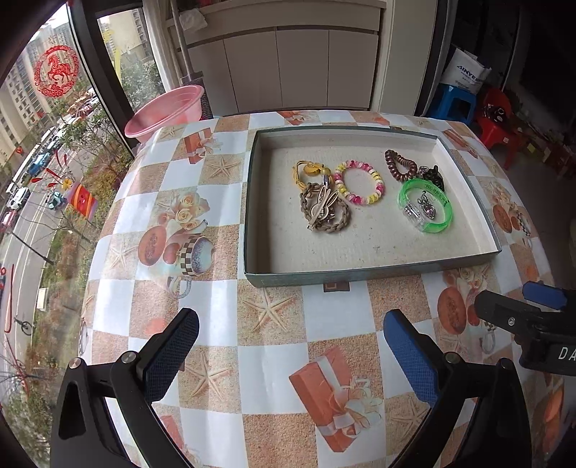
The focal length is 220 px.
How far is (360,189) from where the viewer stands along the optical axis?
0.841 ft

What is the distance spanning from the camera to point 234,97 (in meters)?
1.142

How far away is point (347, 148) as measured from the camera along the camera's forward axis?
29.8cm

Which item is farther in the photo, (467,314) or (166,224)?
(166,224)

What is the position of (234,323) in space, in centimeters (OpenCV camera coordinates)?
(-5.2, 7.2, 19.4)

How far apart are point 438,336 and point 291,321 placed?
151mm

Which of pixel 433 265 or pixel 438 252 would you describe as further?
pixel 438 252

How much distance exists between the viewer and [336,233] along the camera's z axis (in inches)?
9.07

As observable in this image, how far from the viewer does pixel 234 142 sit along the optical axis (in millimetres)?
323

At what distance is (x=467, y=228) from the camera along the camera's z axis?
0.743ft

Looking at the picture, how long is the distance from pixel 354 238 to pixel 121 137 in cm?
116.8

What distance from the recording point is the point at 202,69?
91.5 centimetres

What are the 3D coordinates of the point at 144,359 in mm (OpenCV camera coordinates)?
(-54, 42, 61)

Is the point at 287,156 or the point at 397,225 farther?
the point at 287,156

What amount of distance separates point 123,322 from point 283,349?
179 millimetres

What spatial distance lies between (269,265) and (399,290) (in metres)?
0.134

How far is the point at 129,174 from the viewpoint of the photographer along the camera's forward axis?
0.986ft
